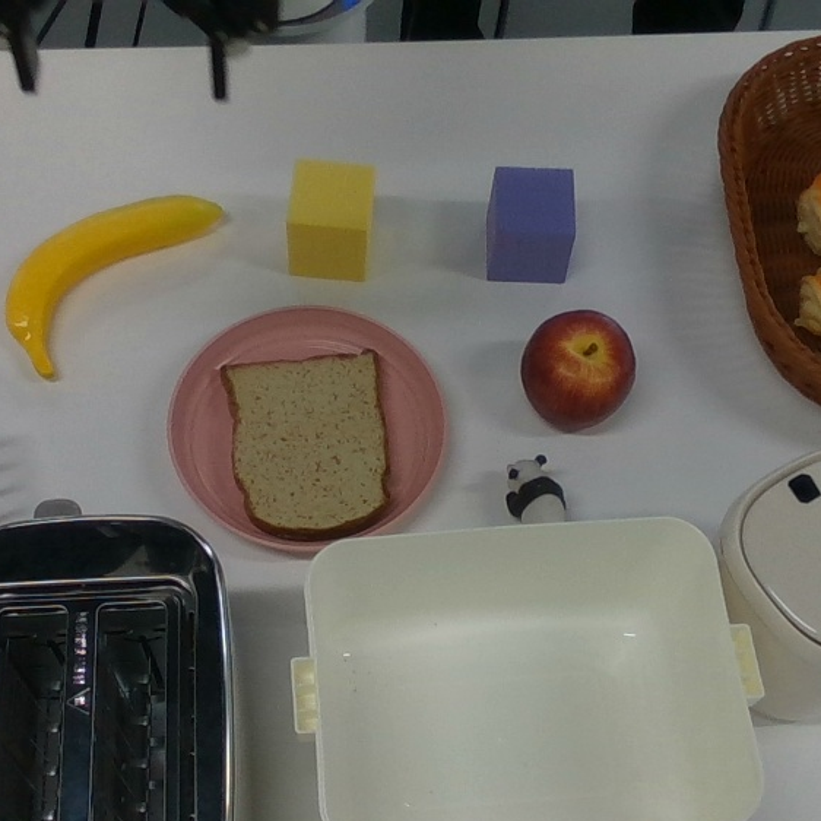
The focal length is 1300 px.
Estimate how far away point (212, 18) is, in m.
0.593
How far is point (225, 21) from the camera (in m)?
0.597
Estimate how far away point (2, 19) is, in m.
0.596
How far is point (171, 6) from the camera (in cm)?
58.2
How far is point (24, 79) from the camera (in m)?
0.630
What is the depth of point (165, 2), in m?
0.580
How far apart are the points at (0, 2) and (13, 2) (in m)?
0.006
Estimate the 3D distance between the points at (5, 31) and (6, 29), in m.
0.004
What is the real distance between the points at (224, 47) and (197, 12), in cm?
2.7
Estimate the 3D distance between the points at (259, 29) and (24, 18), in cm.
11.4
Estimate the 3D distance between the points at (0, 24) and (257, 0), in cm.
12.0
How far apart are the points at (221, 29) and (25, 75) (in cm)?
10.3
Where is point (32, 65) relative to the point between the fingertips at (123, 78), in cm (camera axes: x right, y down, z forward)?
-4.3, -0.4, -0.7
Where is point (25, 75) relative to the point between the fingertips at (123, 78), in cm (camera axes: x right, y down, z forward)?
-4.4, 0.4, -1.5
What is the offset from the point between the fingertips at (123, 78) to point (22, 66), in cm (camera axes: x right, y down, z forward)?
-4.4, 0.1, -2.0
